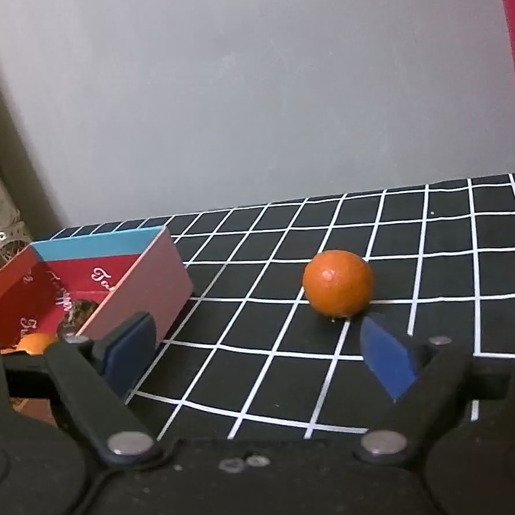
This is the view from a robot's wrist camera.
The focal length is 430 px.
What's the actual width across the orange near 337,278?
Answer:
1.6 inches
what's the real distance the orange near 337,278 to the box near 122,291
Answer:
5.1 inches
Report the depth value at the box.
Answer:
10.0 inches
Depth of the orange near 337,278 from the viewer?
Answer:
9.3 inches
